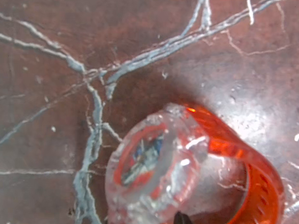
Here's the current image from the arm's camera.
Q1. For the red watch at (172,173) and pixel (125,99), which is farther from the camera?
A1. pixel (125,99)

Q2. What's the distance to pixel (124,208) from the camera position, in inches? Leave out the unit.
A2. 2.9

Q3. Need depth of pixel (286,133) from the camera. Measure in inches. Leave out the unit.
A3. 4.1

